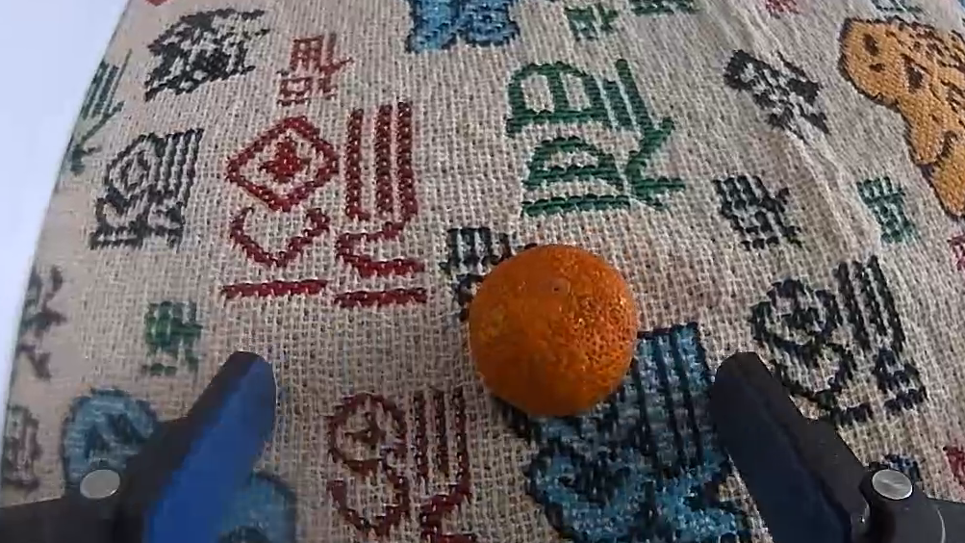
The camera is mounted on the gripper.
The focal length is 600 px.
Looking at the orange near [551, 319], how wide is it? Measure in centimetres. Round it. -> ~3 cm
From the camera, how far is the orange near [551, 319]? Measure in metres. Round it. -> ~0.10 m
